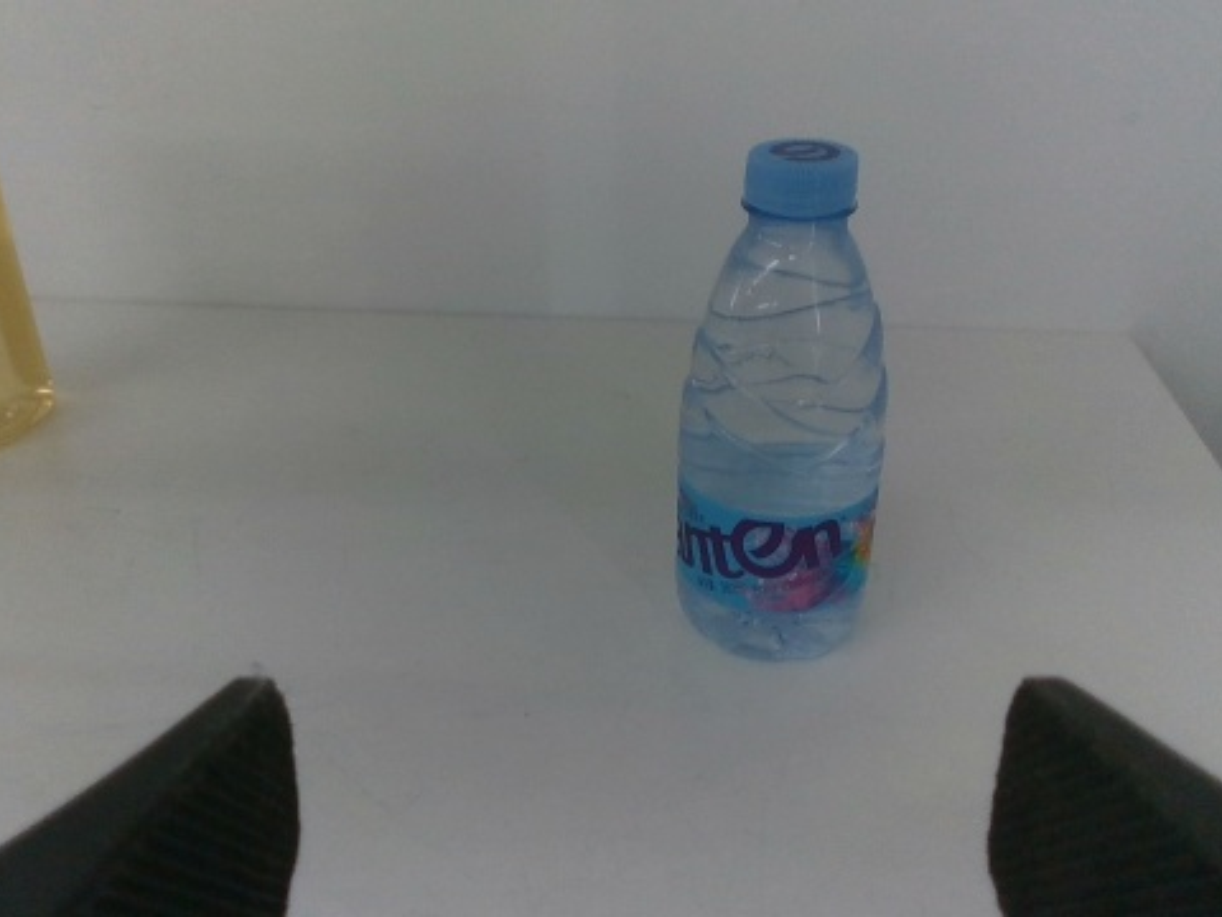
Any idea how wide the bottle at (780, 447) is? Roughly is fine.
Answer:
0.06 m
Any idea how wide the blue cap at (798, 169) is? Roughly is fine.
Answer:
0.03 m
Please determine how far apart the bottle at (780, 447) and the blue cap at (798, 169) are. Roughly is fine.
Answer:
0.08 m
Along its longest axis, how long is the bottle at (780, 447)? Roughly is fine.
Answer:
0.16 m
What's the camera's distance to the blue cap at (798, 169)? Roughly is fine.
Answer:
0.31 m
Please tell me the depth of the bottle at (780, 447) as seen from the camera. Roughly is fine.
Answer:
0.35 m
